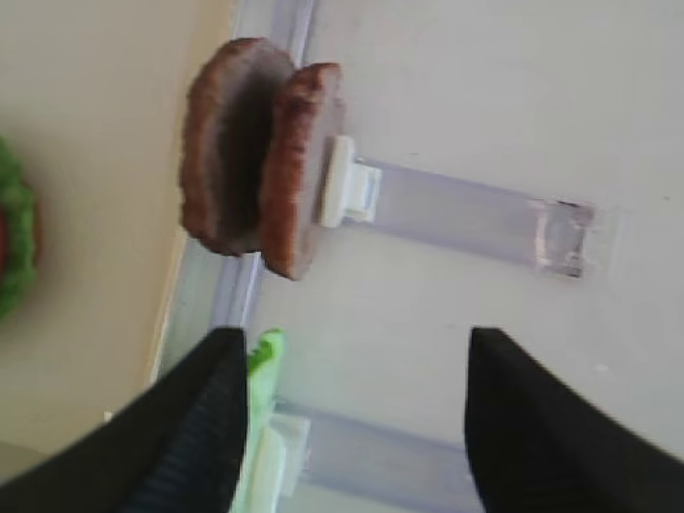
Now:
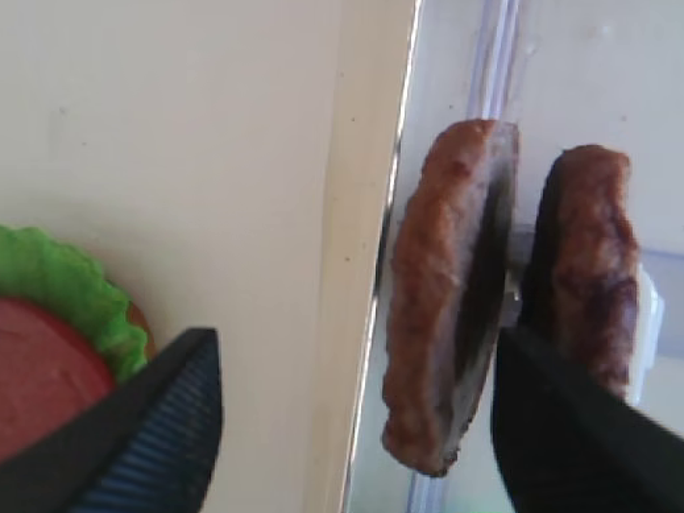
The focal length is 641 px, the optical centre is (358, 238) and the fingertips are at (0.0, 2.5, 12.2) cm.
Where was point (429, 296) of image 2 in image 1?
[202, 107]
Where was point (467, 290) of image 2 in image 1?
[230, 115]
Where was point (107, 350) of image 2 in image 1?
[3, 203]
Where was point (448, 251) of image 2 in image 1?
[217, 85]
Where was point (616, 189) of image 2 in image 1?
[319, 70]
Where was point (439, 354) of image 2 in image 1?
[207, 142]
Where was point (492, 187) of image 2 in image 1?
[254, 67]
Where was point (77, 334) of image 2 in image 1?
out of view
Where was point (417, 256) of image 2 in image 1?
[200, 89]
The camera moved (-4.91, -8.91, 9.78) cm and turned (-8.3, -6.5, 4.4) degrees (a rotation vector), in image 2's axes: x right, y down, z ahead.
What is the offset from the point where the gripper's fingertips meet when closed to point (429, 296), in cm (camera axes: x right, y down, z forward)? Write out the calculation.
Same point in image 1: (202, 107)
Lens distortion: small
With the camera's turn undone = (202, 107) rotated by (8.3, 6.5, -4.4) degrees = (259, 21)
Shift in y = 21 - 296 = -275 px
Pixels from centre = 21 - 238 = -217 px
Depth = (focal length · move down - pixels from centre · move ahead) / shift = (641 · (-8.91) - (-217) · 9.78) / (-275) = (-5711.31 - (-2122.26)) / (-275) = -3589.05 / (-275) = 13.1 cm
Right of the camera = (x - centre x) · depth / focal length = (429 - 358) · 13.1 / 641 = 1.5 cm
Down from the camera = (y - centre y) · depth / focal length = (296 - 238) · 13.1 / 641 = 1.2 cm
From the fingertips = (right, down, depth) - fingertips = (1.5, 1.2, 13.1) - (0.0, 2.5, 12.2) = (1.5, -1.3, 0.9) cm
Is that point where the fingertips would close? maybe
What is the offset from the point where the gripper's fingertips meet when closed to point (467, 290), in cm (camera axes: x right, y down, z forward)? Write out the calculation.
Same point in image 1: (230, 115)
Lens distortion: small
With the camera's turn undone = (230, 115) rotated by (8.3, 6.5, -4.4) degrees = (288, 26)
Shift in y = 26 - 290 = -264 px
Pixels from centre = 26 - 238 = -212 px
Depth = (focal length · move down - pixels from centre · move ahead) / shift = (641 · (-8.91) - (-212) · 9.78) / (-264) = (-5711.31 - (-2073.36)) / (-264) = -3637.95 / (-264) = 13.8 cm
Right of the camera = (x - centre x) · depth / focal length = (467 - 358) · 13.8 / 641 = 2.3 cm
Down from the camera = (y - centre y) · depth / focal length = (290 - 238) · 13.8 / 641 = 1.1 cm
From the fingertips = (right, down, depth) - fingertips = (2.3, 1.1, 13.8) - (0.0, 2.5, 12.2) = (2.3, -1.4, 1.6) cm
Is that point where the fingertips would close? no
